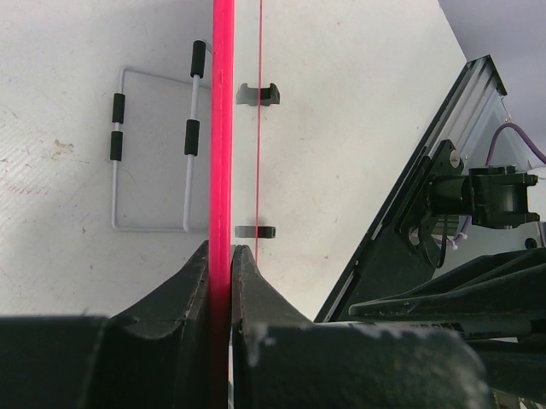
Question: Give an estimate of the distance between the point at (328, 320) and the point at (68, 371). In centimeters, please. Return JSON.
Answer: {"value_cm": 49.2}

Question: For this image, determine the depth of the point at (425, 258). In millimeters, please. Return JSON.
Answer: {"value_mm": 609}

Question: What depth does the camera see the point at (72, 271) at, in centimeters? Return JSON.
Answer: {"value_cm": 30.8}

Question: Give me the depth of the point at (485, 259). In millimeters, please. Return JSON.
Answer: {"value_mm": 180}

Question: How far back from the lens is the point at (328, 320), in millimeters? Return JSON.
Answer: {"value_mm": 492}

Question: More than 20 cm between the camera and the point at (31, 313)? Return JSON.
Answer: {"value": true}

